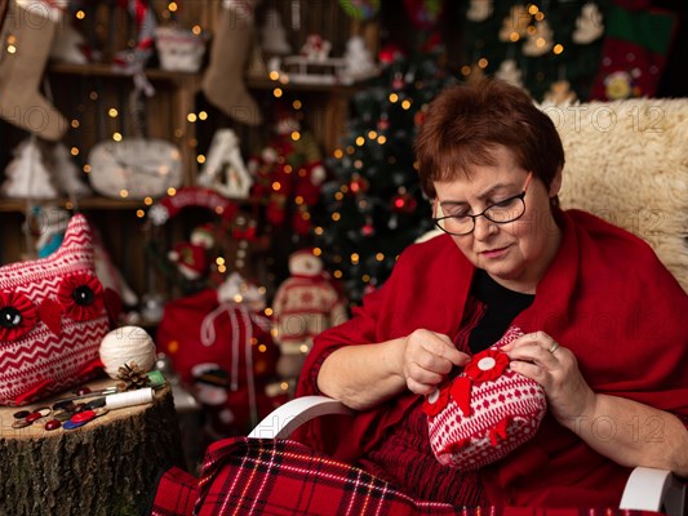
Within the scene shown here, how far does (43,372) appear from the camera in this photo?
1577 mm

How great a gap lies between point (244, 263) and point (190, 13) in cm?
128

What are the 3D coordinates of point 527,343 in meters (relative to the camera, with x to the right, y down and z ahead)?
(0.31, 0.15, 1.15)

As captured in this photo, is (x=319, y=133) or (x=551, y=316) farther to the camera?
(x=319, y=133)

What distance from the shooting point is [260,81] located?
330cm

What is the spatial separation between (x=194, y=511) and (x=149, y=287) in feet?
7.72

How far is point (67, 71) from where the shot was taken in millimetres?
2926

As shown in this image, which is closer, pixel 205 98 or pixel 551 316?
pixel 551 316

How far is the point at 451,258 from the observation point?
1527mm

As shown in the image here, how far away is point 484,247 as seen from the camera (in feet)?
4.22

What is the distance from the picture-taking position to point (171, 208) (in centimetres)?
310

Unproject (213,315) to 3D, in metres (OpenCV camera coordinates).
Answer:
(-0.56, 0.25, 2.91)

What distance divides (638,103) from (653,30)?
1.42 meters

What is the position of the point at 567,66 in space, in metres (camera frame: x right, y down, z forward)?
(1.05, -0.90, 3.17)

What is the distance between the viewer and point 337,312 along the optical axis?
10.1 feet

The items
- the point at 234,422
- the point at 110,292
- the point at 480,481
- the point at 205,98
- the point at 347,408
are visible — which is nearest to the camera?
the point at 480,481

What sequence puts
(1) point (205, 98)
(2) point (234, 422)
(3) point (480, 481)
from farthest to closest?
(1) point (205, 98), (2) point (234, 422), (3) point (480, 481)

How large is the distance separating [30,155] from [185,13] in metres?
1.02

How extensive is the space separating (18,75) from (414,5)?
198 cm

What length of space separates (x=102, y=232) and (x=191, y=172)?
553 millimetres

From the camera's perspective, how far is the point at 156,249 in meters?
3.16

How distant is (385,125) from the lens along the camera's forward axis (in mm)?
2933

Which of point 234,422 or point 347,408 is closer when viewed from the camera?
point 347,408
